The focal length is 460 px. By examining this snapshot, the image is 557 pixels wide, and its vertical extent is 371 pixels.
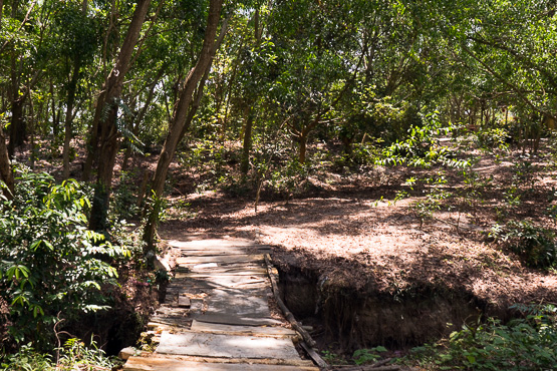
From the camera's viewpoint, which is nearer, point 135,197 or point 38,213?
point 38,213

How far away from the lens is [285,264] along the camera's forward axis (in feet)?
27.3

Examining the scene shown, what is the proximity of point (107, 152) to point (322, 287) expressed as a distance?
4319 millimetres

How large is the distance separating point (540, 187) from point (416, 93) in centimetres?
642

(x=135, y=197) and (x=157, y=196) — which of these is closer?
(x=157, y=196)

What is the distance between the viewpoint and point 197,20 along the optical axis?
10.4 m

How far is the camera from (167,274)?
7471 mm

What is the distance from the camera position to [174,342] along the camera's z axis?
5282mm

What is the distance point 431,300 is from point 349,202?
6900 millimetres

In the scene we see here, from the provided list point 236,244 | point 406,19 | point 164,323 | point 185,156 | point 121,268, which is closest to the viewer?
point 164,323

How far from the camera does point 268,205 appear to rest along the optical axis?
14.4 m

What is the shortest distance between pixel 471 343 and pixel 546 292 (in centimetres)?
295

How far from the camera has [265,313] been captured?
20.8ft

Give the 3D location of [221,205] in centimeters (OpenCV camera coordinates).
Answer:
(-186, 63, 1475)

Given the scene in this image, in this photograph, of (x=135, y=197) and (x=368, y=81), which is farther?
(x=368, y=81)

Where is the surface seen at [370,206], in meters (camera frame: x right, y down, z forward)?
(2.65, 0.59, 13.31)

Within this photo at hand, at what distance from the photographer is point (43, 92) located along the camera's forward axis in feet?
54.3

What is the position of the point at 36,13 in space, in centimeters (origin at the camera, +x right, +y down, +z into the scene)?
(-646, -459, 1180)

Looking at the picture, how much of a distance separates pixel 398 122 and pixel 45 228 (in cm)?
1599

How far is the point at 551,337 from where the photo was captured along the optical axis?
5393mm

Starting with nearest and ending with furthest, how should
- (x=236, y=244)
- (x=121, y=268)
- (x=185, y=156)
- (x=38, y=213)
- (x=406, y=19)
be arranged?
(x=38, y=213) → (x=121, y=268) → (x=236, y=244) → (x=406, y=19) → (x=185, y=156)

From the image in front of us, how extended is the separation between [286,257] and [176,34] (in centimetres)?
644

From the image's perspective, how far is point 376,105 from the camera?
1401 cm
